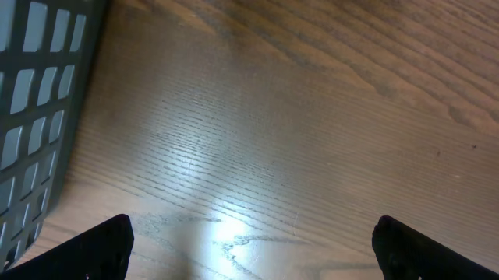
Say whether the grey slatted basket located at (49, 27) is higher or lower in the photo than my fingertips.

higher

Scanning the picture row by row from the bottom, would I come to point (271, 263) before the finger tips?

yes

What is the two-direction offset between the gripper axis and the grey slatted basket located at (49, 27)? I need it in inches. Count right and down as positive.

(-5, -3)

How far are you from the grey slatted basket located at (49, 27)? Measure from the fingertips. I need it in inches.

6

